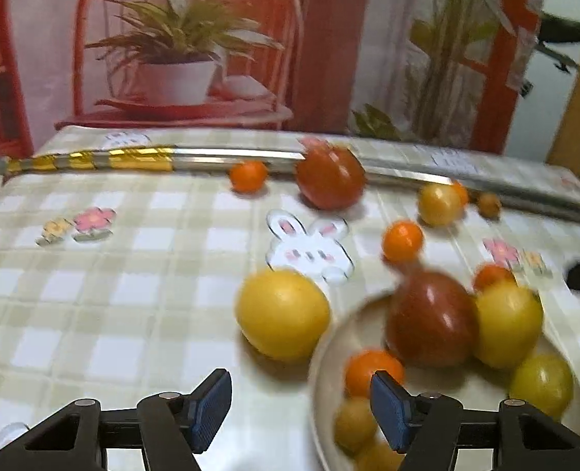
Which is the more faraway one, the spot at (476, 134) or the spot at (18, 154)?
the spot at (476, 134)

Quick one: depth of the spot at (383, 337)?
about 241 mm

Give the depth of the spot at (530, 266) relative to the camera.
about 336 mm

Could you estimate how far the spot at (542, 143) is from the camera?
about 949 mm

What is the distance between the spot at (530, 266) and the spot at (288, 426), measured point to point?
about 295 mm

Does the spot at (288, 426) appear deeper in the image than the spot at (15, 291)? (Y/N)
N

